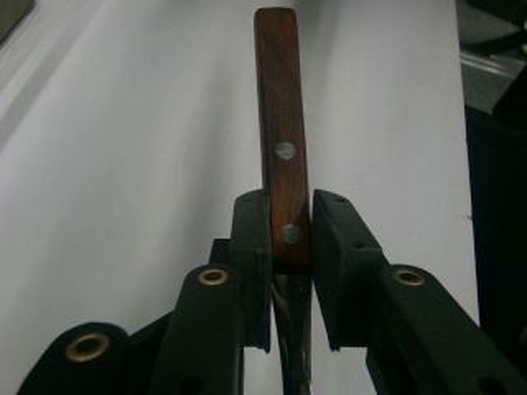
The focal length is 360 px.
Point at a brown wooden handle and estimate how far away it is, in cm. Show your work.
Pixel: (284, 165)
Endpoints: (262, 142), (303, 139)
Size in pixels = √((303 − 262)² + (142 − 139)²) = 41 px
Real size ≈ 1.1 cm
Distance = focal length × real size / size in pixels = 360 × 1.1 / 41 = 9.7 cm
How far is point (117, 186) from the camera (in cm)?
16.4
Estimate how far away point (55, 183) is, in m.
0.161
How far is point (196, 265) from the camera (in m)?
0.154
